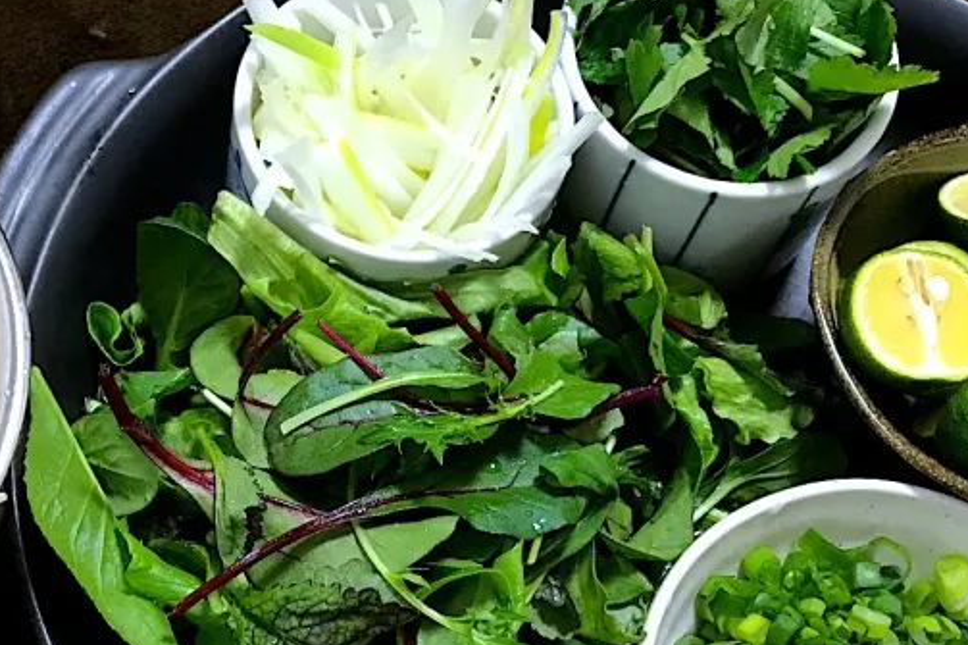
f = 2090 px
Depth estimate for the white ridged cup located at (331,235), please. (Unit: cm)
49 cm
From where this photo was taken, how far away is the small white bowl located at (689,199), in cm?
49 cm
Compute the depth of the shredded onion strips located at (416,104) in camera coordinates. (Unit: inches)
20 in
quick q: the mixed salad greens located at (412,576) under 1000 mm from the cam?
Yes
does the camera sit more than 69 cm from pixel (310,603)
No
